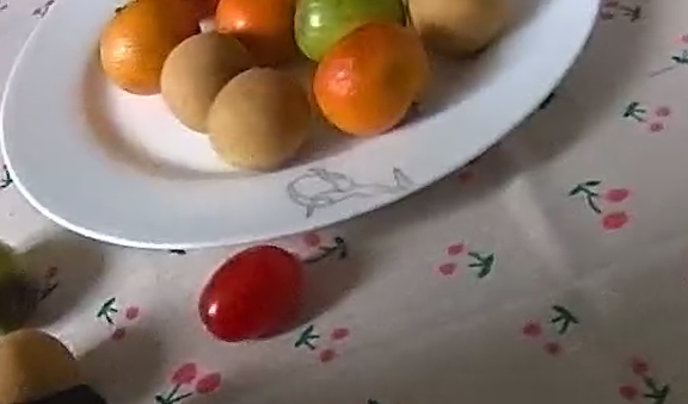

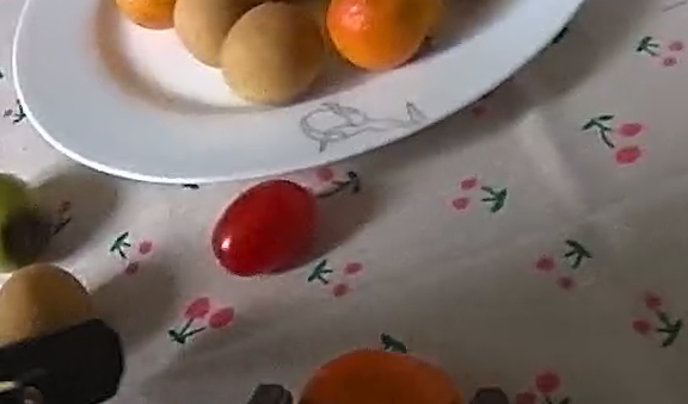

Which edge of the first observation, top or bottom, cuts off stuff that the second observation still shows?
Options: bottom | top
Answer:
bottom
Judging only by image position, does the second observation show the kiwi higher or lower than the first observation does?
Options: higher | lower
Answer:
higher
